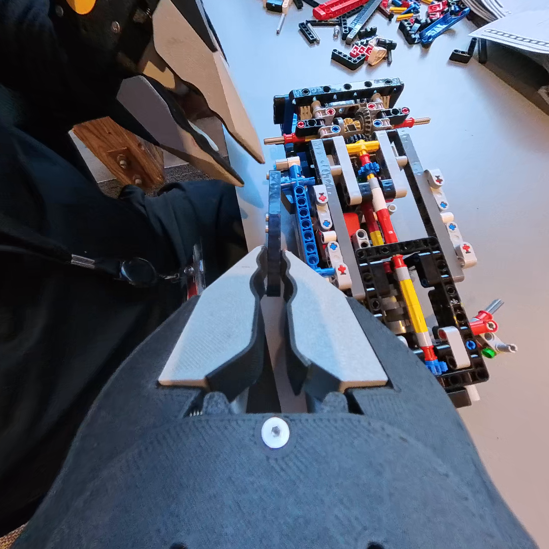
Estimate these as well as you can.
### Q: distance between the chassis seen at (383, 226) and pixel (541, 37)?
The distance is about 13.0 in.

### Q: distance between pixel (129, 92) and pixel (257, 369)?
The distance is about 7.7 in.

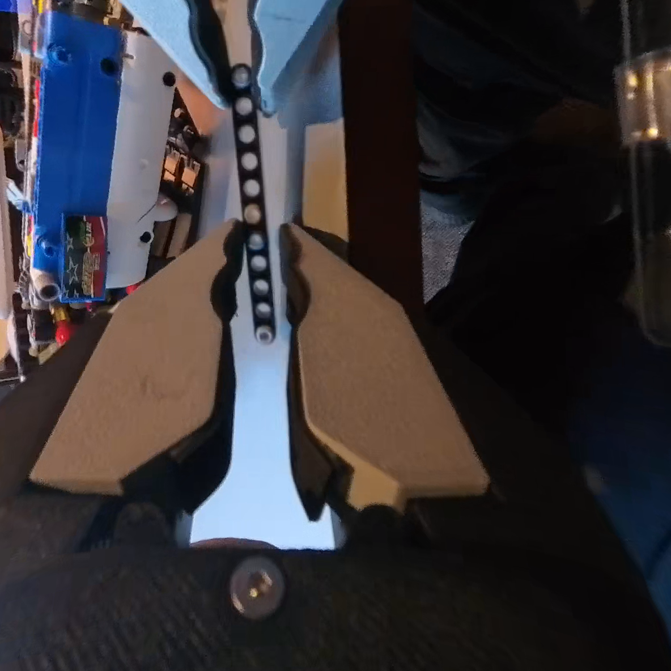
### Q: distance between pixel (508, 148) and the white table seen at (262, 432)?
The distance is about 19.7 in.

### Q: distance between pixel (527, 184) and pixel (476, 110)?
The distance is about 3.0 in.

